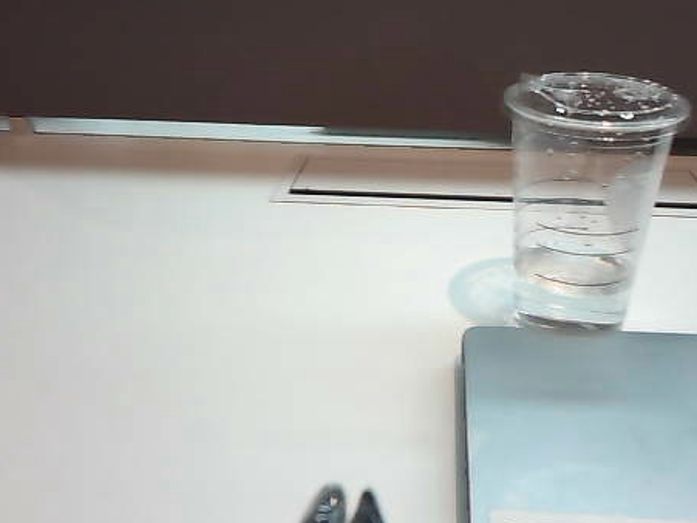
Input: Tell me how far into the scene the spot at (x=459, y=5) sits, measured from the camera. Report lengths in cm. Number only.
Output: 62.9
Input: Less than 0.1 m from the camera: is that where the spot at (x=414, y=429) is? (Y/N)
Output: N
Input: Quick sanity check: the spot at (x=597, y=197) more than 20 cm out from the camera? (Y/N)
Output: Y
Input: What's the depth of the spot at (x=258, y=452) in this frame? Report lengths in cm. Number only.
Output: 34.0
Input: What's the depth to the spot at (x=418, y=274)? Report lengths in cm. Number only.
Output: 48.6
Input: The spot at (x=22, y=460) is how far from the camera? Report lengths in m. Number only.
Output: 0.343
